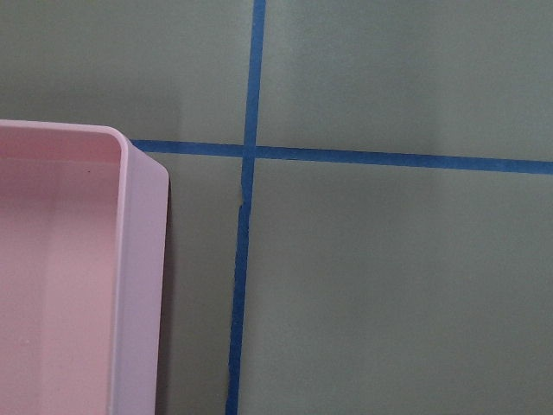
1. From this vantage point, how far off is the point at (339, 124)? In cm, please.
About 33.2 cm
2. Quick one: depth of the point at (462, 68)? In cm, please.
About 32.8 cm
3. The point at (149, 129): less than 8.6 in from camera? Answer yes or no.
No
